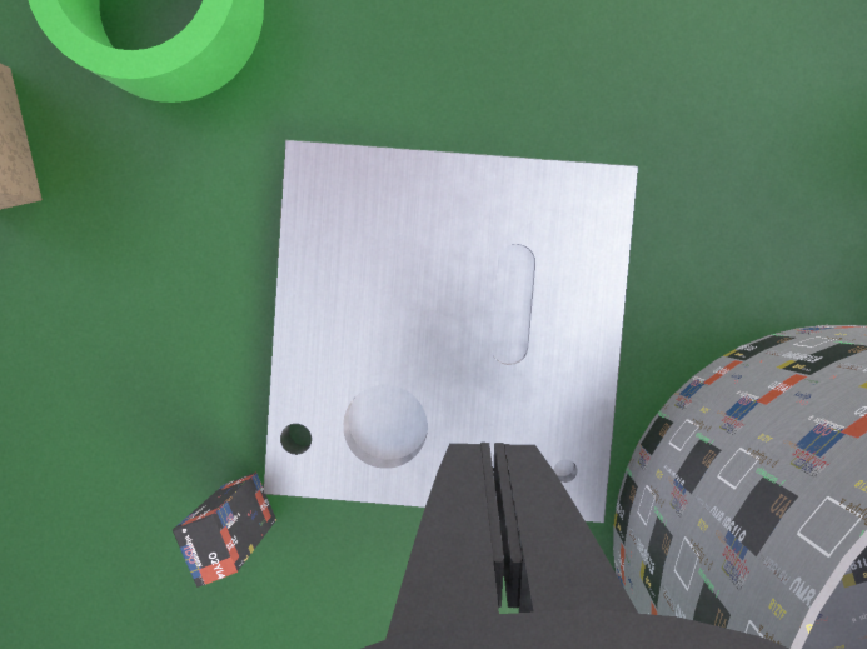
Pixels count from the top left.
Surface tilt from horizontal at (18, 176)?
90°.
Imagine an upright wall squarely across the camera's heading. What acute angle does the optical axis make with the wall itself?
4°.
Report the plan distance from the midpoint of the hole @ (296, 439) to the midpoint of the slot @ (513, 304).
5 inches.
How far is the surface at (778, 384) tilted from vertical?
2°.
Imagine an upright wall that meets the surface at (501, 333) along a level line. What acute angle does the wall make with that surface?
90°.
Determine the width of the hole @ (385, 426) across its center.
2 inches.
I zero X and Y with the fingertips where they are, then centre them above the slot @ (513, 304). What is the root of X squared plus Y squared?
1 inch.
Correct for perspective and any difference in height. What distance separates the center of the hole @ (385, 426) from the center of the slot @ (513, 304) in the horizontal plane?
4 inches.
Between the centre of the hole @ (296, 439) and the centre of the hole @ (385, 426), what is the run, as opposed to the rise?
2 inches.
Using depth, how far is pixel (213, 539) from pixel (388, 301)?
6 inches.
